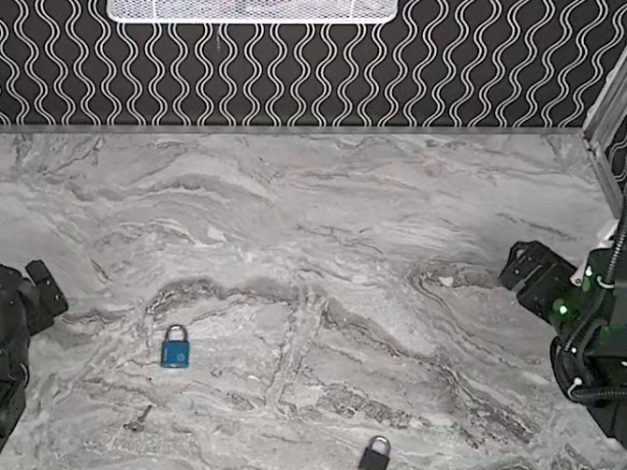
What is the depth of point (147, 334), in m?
0.976
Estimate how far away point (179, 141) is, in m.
1.210
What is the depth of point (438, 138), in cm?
121.7
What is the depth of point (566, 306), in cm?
74.5
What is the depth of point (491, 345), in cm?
96.7
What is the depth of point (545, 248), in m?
0.786
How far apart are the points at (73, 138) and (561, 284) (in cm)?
80.3
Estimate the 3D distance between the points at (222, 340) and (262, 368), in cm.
7.0
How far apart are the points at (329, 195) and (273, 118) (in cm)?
19.7
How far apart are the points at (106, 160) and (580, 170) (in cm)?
79.9
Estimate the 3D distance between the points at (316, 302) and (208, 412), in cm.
22.4
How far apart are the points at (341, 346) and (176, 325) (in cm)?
23.1
